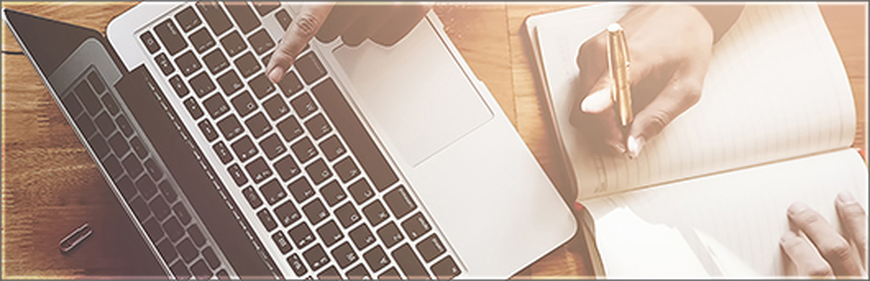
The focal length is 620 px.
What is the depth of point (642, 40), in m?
0.476
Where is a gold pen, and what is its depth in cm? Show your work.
Position in the image: (619, 74)
Edge pixels: (614, 23), (624, 128)
Size in the image = √((624 − 614)² + (128 − 23)²) = 105 px
True size ≈ 7.8 cm
Distance from the camera = focal length × true size / size in the image = 620 × 7.8 / 105 = 46.1 cm
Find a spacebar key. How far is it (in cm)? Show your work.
Position in the image: (355, 133)
Edge pixels: (320, 82), (389, 184)
Size in the image = √((389 − 320)² + (184 − 82)²) = 123 px
True size ≈ 9.1 cm
Distance from the camera = focal length × true size / size in the image = 620 × 9.1 / 123 = 45.9 cm
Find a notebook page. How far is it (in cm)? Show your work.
Position in the image: (724, 217)
Edge pixels: (599, 247), (865, 181)
Size in the image = √((865 − 599)² + (247 − 181)²) = 274 px
True size ≈ 21.0 cm
Distance from the camera = focal length × true size / size in the image = 620 × 21.0 / 274 = 47.5 cm
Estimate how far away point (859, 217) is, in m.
0.470
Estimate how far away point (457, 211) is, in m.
0.457
